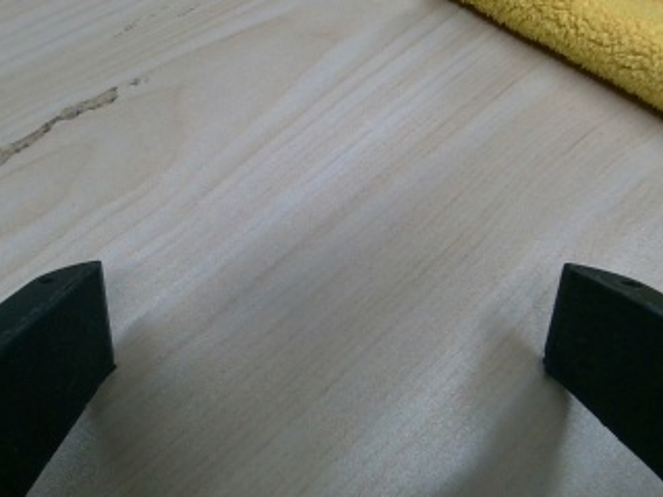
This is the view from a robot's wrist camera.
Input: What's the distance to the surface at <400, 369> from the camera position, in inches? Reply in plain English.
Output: The range from the camera to the surface at <400, 369> is 3.9 inches.
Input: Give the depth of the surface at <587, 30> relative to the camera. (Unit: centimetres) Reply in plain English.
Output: The distance between the lens and the surface at <587, 30> is 14.0 centimetres.
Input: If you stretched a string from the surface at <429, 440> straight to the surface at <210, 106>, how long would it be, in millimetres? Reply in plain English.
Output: The distance of the surface at <429, 440> from the surface at <210, 106> is about 103 millimetres.
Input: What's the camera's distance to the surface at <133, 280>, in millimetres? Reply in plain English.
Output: From the viewpoint of this photo, the surface at <133, 280> is 102 millimetres away.
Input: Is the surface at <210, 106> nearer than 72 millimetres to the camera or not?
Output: no
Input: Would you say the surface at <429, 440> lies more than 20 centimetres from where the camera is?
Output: no
